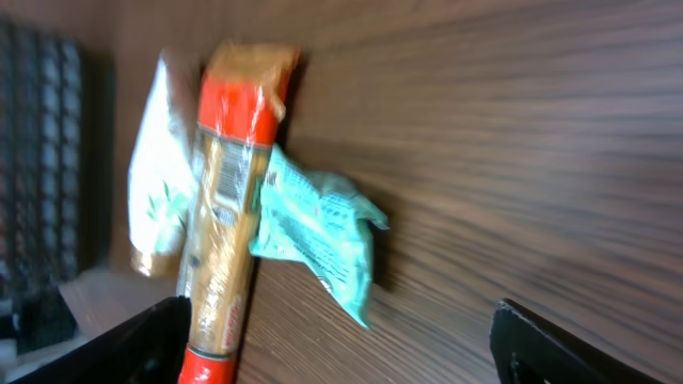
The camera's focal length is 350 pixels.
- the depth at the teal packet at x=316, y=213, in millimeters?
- about 200 mm
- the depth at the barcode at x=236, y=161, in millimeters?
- about 257 mm
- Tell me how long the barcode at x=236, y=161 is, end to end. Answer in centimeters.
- about 4.5 cm
